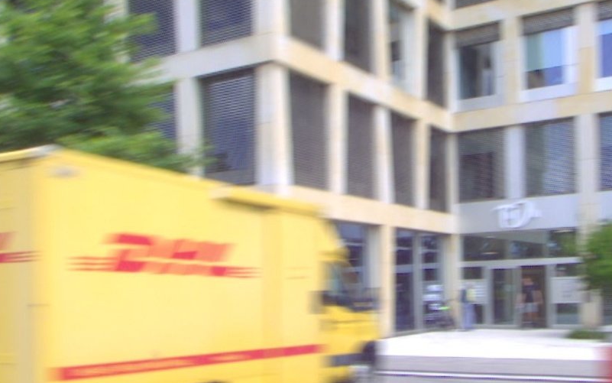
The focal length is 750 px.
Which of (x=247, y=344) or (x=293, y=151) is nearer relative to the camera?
(x=247, y=344)

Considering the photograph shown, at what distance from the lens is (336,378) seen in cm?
1102

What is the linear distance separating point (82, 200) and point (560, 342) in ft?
56.4

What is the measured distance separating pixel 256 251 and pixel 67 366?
2956mm

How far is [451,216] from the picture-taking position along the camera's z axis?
28.1m

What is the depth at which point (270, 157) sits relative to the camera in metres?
19.9

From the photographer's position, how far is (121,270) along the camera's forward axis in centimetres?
738

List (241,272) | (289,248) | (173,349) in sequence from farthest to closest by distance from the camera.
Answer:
(289,248), (241,272), (173,349)

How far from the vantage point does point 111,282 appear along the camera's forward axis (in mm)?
7256

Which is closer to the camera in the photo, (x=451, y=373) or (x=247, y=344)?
(x=247, y=344)

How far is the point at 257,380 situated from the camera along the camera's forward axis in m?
8.92

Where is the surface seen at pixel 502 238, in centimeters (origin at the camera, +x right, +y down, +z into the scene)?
(863, 194, 3237)

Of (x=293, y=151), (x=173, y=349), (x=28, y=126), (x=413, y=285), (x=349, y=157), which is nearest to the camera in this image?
(x=173, y=349)

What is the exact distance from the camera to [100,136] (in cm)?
1360

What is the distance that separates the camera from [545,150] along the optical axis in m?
26.9

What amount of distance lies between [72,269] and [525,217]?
22.3m

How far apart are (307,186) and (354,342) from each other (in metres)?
10.4

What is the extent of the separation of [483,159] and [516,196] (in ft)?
15.6

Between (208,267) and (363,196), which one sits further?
(363,196)

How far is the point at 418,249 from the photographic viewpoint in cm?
2639

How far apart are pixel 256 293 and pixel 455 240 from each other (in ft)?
66.3

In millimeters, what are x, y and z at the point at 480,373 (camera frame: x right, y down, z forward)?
(3120, 3113, 12966)

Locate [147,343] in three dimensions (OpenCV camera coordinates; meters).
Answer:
(-1.57, 1.46, 7.55)
